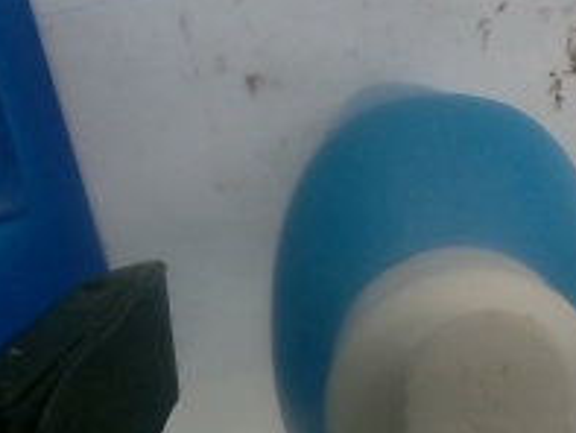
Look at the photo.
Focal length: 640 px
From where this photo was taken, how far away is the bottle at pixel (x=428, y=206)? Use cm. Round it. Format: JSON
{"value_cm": 8}

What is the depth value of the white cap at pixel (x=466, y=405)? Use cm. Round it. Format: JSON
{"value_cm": 6}

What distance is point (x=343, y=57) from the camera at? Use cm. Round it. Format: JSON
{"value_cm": 24}

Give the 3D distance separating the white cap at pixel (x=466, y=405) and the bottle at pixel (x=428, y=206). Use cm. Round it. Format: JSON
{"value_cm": 3}

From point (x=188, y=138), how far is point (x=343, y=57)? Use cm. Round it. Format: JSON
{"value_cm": 7}

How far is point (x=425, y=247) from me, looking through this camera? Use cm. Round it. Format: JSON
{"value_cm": 8}

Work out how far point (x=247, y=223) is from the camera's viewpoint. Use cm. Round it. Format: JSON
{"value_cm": 26}

